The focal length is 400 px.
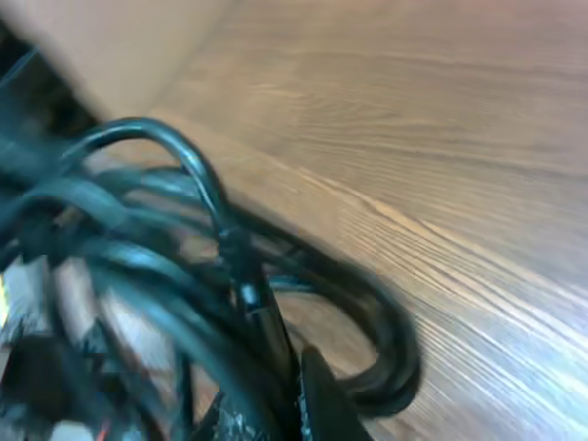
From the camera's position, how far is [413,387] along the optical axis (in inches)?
13.44

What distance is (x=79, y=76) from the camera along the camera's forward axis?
0.836 metres

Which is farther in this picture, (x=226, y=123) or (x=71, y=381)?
(x=226, y=123)

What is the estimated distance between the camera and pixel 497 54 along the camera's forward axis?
46.9cm

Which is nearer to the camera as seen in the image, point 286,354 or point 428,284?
point 286,354

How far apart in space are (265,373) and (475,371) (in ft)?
0.990

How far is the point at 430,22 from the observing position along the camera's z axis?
562mm

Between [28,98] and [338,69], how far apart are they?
0.547 metres

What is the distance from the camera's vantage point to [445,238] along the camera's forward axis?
15.45 inches

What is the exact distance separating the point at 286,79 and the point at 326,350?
48.6 centimetres

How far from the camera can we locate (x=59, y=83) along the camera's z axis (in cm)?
15.4

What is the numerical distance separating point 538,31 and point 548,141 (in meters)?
0.161

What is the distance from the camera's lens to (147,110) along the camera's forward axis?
94.1cm

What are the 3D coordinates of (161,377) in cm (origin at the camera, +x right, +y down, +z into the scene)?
(-16.9, 20.0, 50.5)

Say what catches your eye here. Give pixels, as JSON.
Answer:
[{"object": "cord", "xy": [255, 305]}]

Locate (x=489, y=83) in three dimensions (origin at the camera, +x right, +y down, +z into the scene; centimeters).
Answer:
(22.6, -15.8, 45.6)

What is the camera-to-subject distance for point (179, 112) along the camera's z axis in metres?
0.853

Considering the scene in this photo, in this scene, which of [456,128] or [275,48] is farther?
[275,48]
